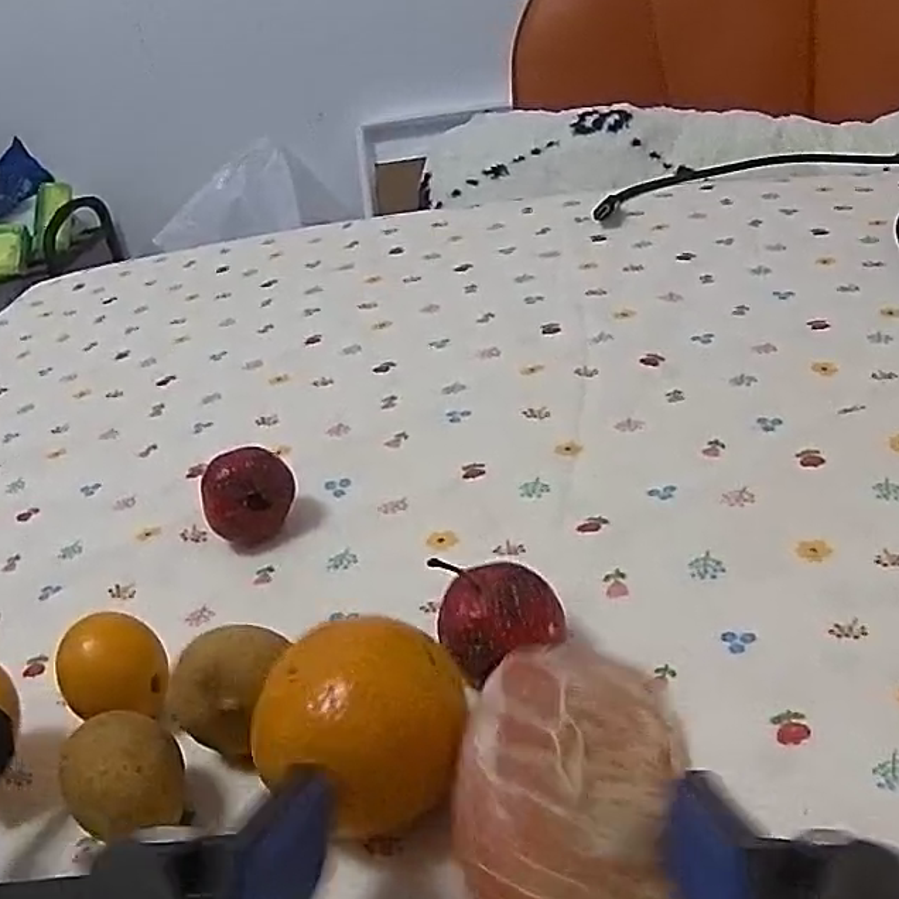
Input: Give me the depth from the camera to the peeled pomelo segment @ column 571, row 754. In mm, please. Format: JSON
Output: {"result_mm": 154}
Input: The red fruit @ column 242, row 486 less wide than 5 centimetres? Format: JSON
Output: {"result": true}
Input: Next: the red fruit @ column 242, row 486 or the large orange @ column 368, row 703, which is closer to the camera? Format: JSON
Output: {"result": "large orange"}
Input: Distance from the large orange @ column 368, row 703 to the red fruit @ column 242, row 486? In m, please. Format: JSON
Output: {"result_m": 0.109}
